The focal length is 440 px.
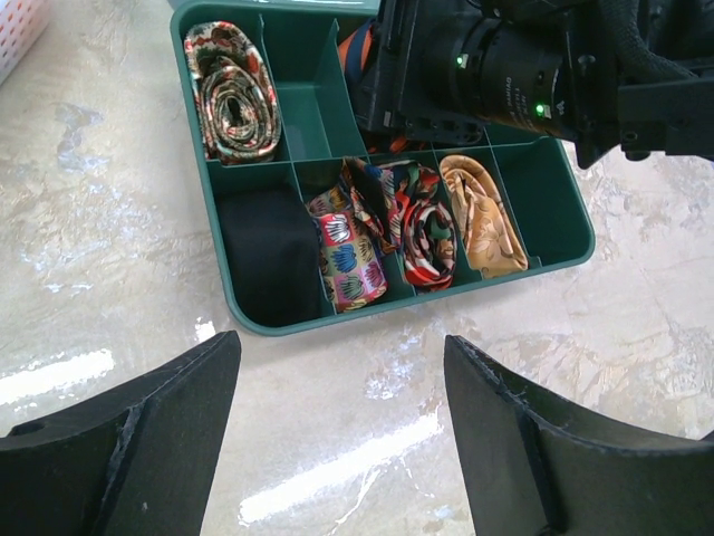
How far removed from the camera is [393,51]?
27.2cm

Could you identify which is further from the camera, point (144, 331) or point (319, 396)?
point (319, 396)

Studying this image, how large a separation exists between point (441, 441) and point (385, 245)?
17.7 cm

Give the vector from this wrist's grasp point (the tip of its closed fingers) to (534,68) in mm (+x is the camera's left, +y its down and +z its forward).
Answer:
(-84, -115, 44)

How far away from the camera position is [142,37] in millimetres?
363

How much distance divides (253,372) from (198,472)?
221 mm

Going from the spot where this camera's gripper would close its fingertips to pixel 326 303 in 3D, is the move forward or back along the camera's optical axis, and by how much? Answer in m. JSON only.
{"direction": "forward", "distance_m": 0.140}

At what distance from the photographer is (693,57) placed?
155mm

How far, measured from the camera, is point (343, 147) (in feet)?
1.20

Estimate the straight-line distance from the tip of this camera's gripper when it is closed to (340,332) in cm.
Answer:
21.2

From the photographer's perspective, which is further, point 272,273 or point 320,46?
point 320,46

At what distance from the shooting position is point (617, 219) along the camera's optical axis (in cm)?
51.2

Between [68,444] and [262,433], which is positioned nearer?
[68,444]

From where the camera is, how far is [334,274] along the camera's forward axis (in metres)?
0.30

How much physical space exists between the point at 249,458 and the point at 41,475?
0.28 metres

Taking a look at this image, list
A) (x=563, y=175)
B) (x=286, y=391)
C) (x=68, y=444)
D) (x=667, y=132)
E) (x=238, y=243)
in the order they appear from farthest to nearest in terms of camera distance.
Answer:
(x=563, y=175)
(x=286, y=391)
(x=238, y=243)
(x=667, y=132)
(x=68, y=444)

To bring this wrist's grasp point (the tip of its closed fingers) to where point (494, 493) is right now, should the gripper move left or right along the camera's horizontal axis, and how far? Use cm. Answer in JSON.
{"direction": "right", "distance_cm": 3.7}

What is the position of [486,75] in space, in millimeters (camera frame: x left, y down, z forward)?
(-62, -99, 219)

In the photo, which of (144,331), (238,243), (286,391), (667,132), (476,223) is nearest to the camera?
(667,132)

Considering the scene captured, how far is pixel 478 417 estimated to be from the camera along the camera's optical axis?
10.7 cm

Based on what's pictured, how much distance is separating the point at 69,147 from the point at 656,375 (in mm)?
596

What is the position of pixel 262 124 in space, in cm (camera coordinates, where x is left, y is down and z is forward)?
(7.5, -10.8, 32.0)

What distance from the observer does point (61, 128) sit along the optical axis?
0.32 m

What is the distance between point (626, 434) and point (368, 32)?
0.34 meters

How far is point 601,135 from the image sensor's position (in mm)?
196

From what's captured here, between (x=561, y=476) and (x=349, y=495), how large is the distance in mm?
301

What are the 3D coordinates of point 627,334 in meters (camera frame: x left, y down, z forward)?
(-0.288, 0.069, 0.471)
